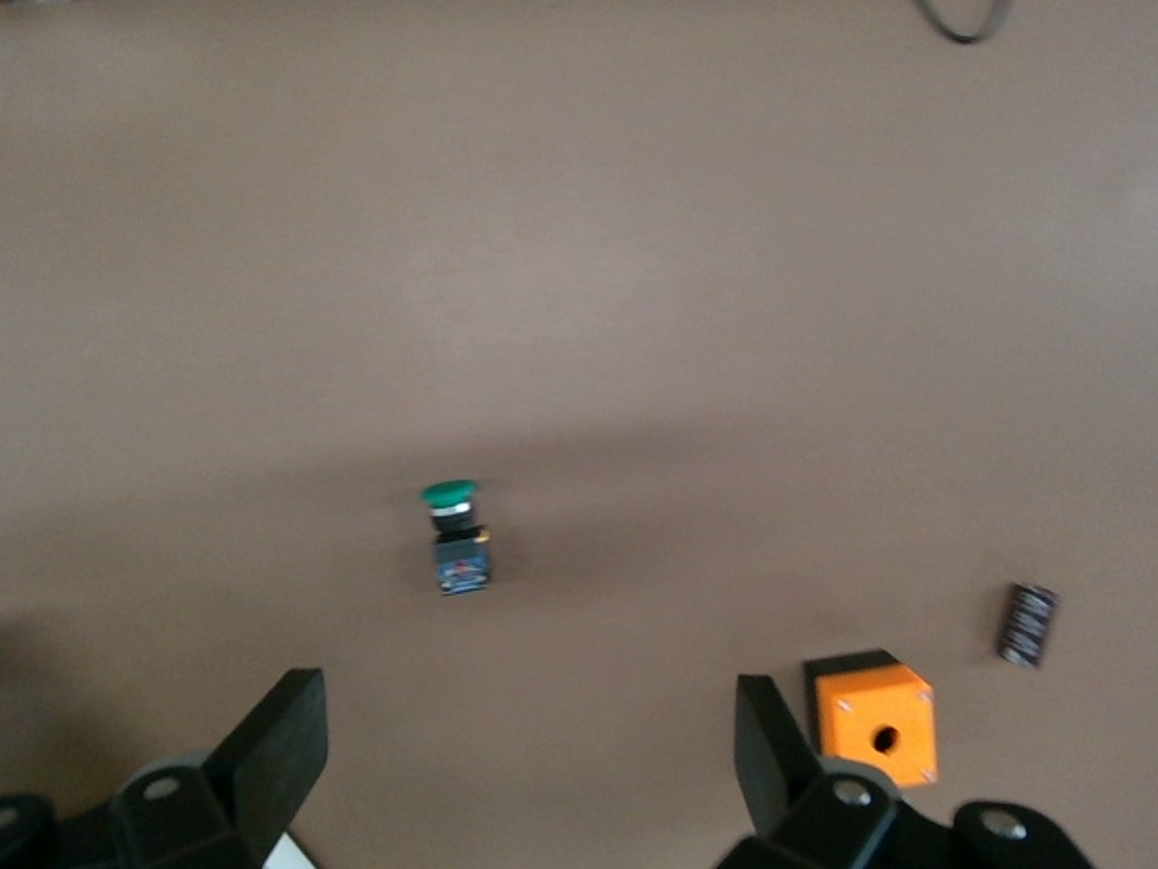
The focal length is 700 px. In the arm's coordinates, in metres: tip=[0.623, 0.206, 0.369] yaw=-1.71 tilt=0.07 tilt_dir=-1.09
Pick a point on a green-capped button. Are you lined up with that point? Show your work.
Green-capped button: at (447, 493)
Spot straight below the gripper: (538, 478)
Gap right in the image ≈ -0.065 m
Gap up in the image ≈ -0.006 m
Image right, in the arm's axes = (cos(yaw), sin(yaw)) = (cos(-1.71), sin(-1.71)) = (-0.139, -0.990)
Image up, in the arm's axes = (-sin(yaw), cos(yaw)) = (0.990, -0.139)
Move = gap right × image right + gap up × image up = -0.065 × (-0.139, -0.990) + (-0.006) × (0.990, -0.139) = (0.003, 0.065) m
Goal = tip + move = (0.623, 0.206) + (0.003, 0.065) = (0.626, 0.271) m
Length of the move = √(0.003² + 0.065²) = 0.065 m
Lined up (within 0.02 m)? 0.065 ≥ 0.02, so no
